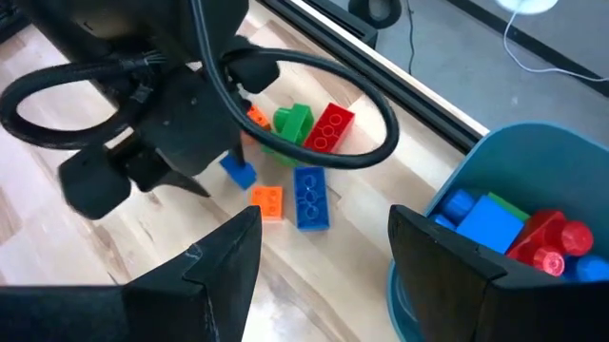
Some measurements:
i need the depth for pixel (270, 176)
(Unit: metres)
0.347 m

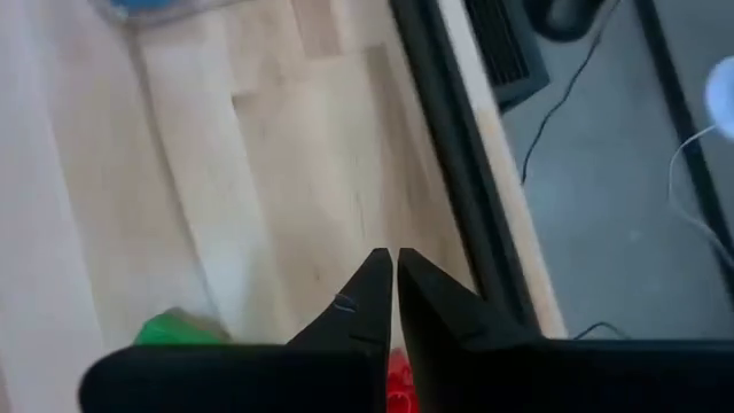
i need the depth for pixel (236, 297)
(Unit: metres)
0.186 m

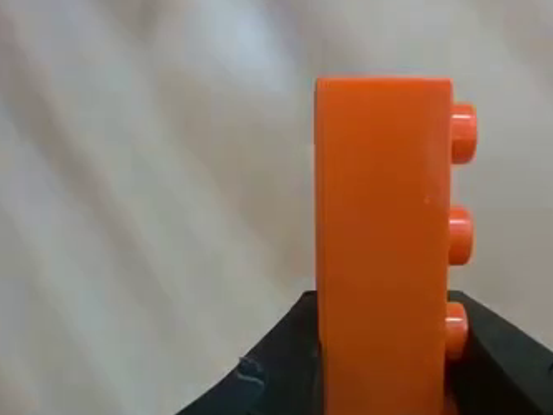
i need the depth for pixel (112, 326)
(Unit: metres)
0.253 m

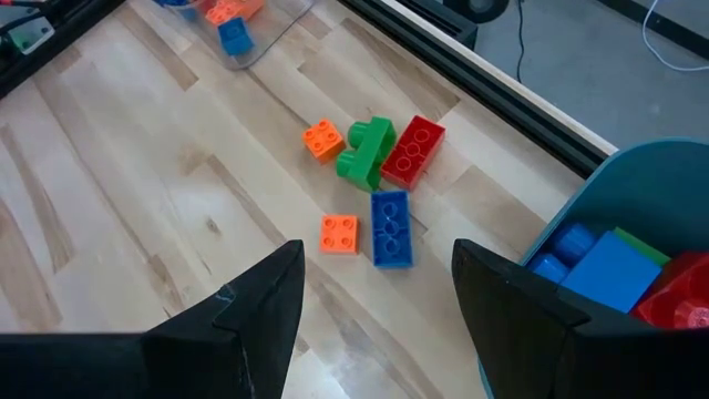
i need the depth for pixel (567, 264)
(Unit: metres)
0.243 m

